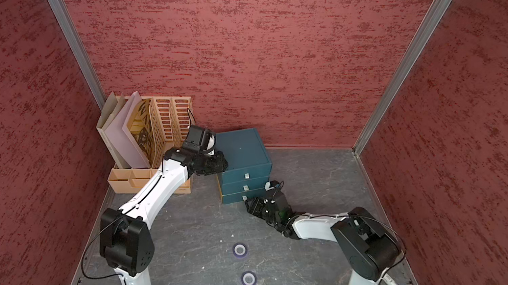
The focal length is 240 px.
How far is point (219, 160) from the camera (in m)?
0.771
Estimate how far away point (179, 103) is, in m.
1.066
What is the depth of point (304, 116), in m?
1.121
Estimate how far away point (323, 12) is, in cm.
79.7
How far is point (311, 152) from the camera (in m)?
1.230
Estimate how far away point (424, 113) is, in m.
0.854
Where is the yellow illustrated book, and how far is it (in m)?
(138, 126), 0.987 m
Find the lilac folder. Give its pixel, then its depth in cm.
(113, 130), 90.1 cm
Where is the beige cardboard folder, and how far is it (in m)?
(113, 105), 0.975 m
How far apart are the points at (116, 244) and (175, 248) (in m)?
0.432
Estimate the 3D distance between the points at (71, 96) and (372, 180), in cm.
130.4
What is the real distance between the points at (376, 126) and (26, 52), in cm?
132.1
